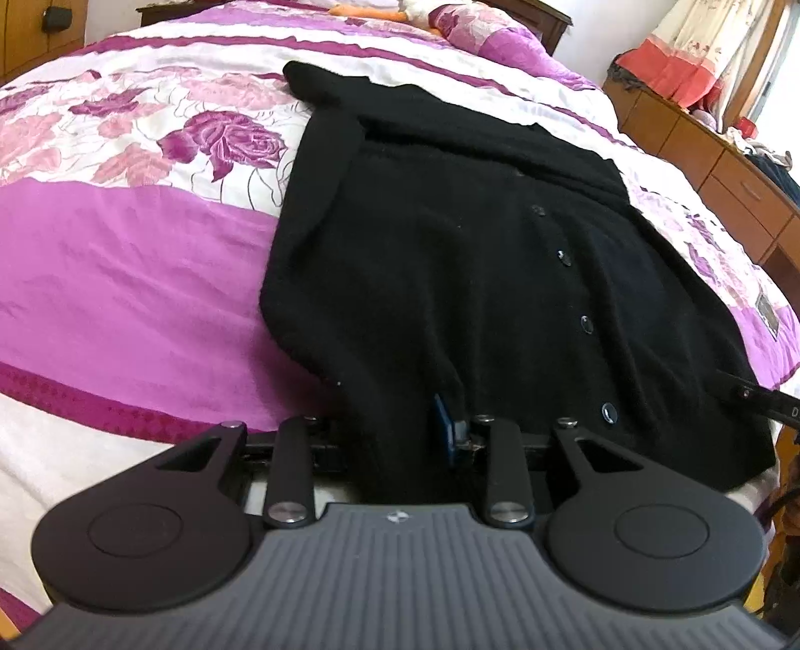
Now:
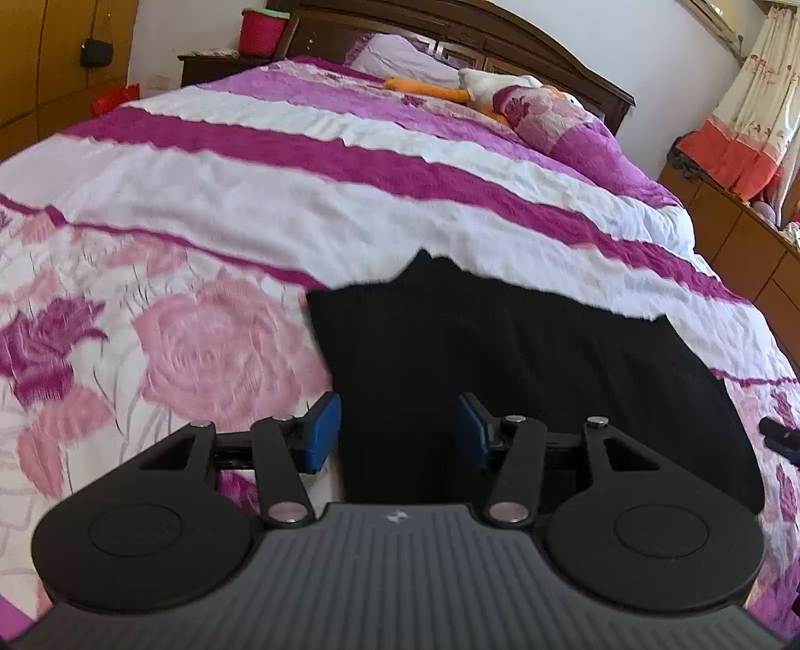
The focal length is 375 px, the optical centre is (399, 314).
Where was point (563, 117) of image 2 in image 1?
[487, 24]
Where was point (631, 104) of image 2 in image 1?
[568, 23]
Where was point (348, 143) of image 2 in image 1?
[299, 39]
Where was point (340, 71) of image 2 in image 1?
[288, 5]
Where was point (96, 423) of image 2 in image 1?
[155, 110]
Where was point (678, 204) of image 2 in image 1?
[597, 89]
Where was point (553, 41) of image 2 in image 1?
out of view
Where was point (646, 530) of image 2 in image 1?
on the gripper
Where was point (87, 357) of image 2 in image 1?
[146, 97]
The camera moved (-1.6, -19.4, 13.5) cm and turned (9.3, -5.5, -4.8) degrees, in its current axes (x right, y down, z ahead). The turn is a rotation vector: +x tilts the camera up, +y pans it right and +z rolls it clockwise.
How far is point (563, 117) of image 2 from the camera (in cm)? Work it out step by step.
In image 1: (487, 24)
Lens distortion: too large to triangulate
Estimated depth ≈ 91.7 cm
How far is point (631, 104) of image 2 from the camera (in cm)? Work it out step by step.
In image 1: (568, 23)
Lens distortion: too large to triangulate
Estimated depth ≈ 164.1 cm
